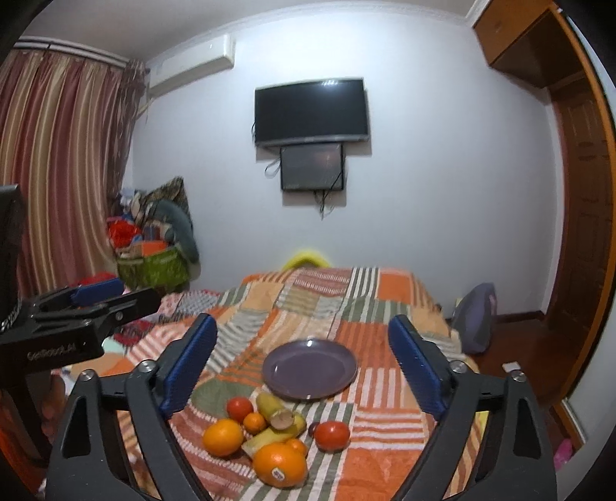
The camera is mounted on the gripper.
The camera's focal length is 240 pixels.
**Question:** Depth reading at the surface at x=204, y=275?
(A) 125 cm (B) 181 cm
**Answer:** (B)

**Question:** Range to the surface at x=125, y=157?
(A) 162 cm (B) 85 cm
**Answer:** (A)

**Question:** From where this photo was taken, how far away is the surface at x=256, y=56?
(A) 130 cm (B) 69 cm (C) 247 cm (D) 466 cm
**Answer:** (A)

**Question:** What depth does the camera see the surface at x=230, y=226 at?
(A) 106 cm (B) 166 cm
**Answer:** (B)

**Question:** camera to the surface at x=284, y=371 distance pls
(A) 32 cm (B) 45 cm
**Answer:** (B)

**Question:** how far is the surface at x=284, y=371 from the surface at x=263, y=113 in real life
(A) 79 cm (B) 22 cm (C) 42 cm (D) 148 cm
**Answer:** (D)

